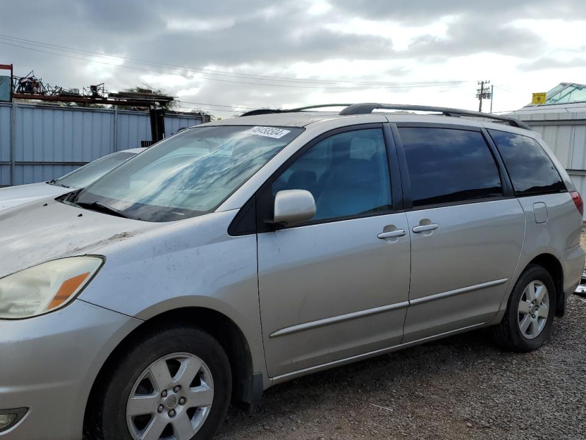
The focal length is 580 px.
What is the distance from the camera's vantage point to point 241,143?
3.37 metres

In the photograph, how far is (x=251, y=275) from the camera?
2770 millimetres

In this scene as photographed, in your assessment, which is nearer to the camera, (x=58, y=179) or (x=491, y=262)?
(x=491, y=262)

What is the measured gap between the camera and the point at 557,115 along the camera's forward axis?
12079mm

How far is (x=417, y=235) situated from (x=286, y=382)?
125 centimetres

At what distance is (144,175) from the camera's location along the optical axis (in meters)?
3.47

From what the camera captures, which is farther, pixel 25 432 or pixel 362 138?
pixel 362 138

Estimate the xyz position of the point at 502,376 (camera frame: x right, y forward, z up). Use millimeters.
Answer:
(1402, 4002, -1047)

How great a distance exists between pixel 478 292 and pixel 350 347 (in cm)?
112

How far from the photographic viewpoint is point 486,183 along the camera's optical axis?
406cm

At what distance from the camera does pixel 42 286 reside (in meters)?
2.34

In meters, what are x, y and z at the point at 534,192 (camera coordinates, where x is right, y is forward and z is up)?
(1.77, 4.38, 0.20)

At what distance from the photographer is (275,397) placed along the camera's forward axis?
351 centimetres

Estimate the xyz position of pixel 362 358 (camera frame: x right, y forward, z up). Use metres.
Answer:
(0.40, 3.41, -0.80)

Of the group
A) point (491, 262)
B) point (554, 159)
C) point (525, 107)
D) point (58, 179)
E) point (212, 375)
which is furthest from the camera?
point (525, 107)

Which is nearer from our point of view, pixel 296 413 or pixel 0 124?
pixel 296 413

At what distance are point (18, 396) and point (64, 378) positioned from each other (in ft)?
0.60

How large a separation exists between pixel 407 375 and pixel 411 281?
0.83 metres

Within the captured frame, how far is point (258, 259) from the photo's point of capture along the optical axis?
2806 millimetres

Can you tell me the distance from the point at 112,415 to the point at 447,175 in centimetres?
251

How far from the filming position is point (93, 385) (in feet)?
7.92

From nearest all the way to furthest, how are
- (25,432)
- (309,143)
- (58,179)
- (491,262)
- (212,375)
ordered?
(25,432)
(212,375)
(309,143)
(491,262)
(58,179)

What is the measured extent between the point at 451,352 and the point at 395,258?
146 centimetres
